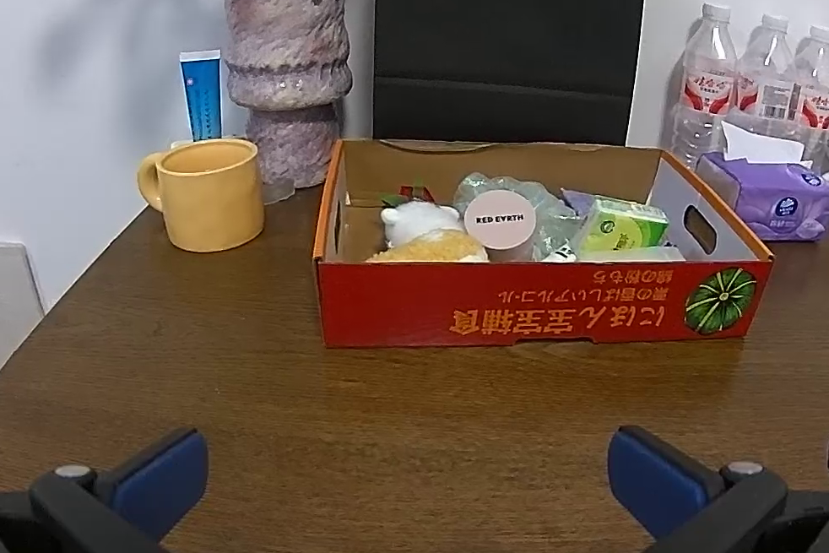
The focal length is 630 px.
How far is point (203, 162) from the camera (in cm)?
57.7
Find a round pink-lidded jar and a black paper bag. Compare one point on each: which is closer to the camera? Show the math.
Round pink-lidded jar: pixel (499, 219), depth ≈ 47.4 cm
Black paper bag: pixel (509, 7), depth ≈ 53.8 cm
Depths: 47.4 < 53.8
Answer: round pink-lidded jar
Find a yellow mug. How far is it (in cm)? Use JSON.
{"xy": [205, 194], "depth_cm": 51.5}
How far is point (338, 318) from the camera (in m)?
0.414
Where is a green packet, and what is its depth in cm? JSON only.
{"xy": [627, 228], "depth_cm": 45.1}
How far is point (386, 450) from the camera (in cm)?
35.0
